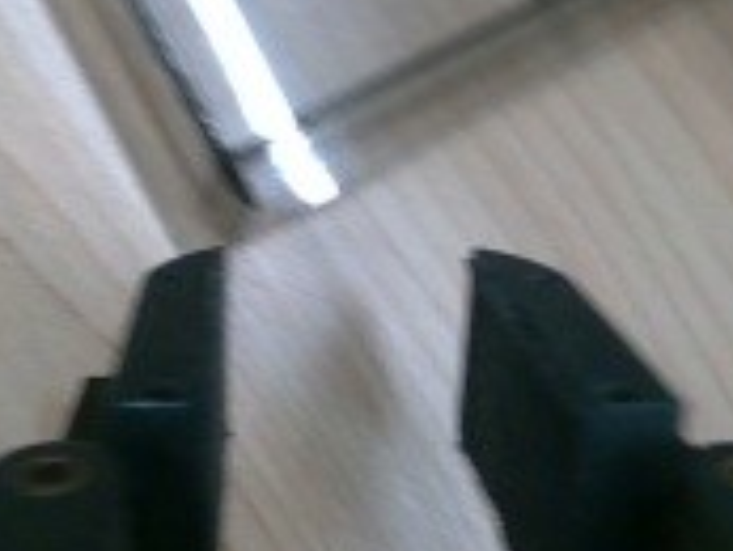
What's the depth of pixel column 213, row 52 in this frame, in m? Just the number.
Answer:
0.136
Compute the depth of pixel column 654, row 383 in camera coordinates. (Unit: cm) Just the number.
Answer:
7.7
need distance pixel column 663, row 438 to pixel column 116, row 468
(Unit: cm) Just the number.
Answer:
4.3
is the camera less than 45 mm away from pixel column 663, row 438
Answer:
no
